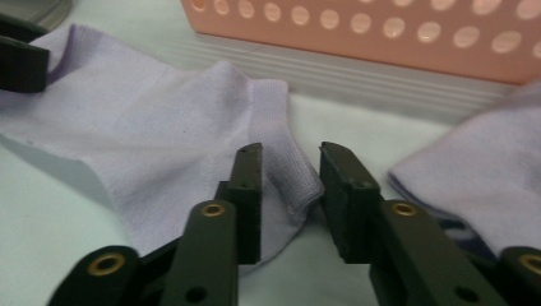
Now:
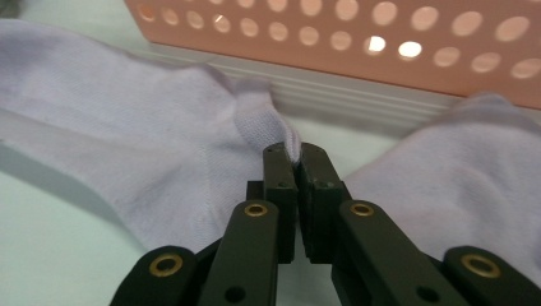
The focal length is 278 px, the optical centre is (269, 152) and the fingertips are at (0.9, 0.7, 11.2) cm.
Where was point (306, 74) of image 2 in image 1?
[353, 64]
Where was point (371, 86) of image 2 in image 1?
[420, 74]
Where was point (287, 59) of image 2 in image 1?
[334, 48]
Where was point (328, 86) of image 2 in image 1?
[376, 74]
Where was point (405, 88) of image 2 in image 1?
[454, 76]
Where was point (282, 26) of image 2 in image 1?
[334, 13]
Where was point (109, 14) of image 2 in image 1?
[159, 7]
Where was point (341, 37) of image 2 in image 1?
[394, 24]
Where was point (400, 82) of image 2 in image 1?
[450, 70]
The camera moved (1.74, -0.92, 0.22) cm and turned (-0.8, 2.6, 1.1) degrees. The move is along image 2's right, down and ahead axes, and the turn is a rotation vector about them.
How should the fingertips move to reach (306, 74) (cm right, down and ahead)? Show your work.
Same point in image 1: (353, 64)
Lens distortion: small
With the camera's turn undone = (353, 64) rotated by (0.8, -2.6, -1.1) degrees = (338, 59)
Parallax in x = 338 - 306 = 32 px
Pixels from centre = 338 - 269 = 69 px
Depth = (focal length · move right - pixels from centre · move ahead) / parallax = (278 · 1.74 - 69 · 0.22) / 32 = (483.72 - 15.18) / 32 = 468.54 / 32 = 14.6 cm
Right of the camera = (x - centre x) · depth / focal length = (306 - 269) · 14.6 / 278 = 1.9 cm
Down from the camera = (y - centre y) · depth / focal length = (74 - 152) · 14.6 / 278 = -4.1 cm
Offset = (right, down, depth) - fingertips = (1.9, -4.1, 14.6) - (0.9, 0.7, 11.2) = (1.0, -4.8, 3.4) cm
Between the fingers? no
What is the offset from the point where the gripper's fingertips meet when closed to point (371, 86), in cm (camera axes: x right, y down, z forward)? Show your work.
Same point in image 1: (420, 74)
Lens distortion: small
With the camera's turn undone = (420, 74) rotated by (0.8, -2.6, -1.1) degrees = (403, 69)
Parallax in x = 403 - 371 = 32 px
Pixels from centre = 403 - 269 = 134 px
Depth = (focal length · move right - pixels from centre · move ahead) / parallax = (278 · 1.74 - 134 · 0.22) / 32 = (483.72 - 29.48) / 32 = 454.24 / 32 = 14.2 cm
Right of the camera = (x - centre x) · depth / focal length = (371 - 269) · 14.2 / 278 = 5.2 cm
Down from the camera = (y - centre y) · depth / focal length = (86 - 152) · 14.2 / 278 = -3.4 cm
Offset = (right, down, depth) - fingertips = (5.2, -3.4, 14.2) - (0.9, 0.7, 11.2) = (4.3, -4.1, 3.0) cm
Between the fingers? no
